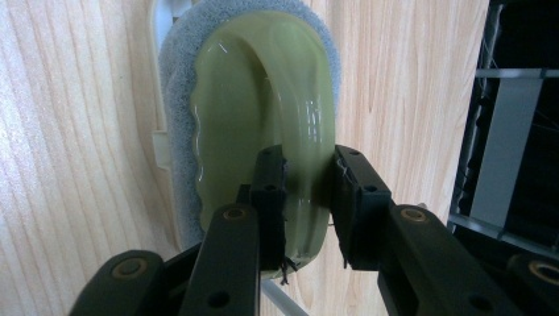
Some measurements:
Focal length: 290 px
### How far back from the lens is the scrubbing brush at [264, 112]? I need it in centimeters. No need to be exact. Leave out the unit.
10

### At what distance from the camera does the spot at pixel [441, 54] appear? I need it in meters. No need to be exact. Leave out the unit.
0.28

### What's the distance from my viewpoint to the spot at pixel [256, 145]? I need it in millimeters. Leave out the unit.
108

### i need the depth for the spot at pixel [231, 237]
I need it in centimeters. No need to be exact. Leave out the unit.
6

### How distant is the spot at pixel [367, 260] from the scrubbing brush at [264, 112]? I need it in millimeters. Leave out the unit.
58

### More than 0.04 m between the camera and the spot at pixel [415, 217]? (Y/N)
Y

